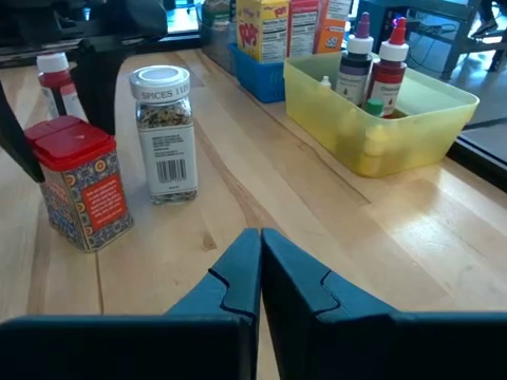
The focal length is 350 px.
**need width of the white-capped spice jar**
about 4.2 centimetres

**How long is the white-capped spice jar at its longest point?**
about 11.0 centimetres

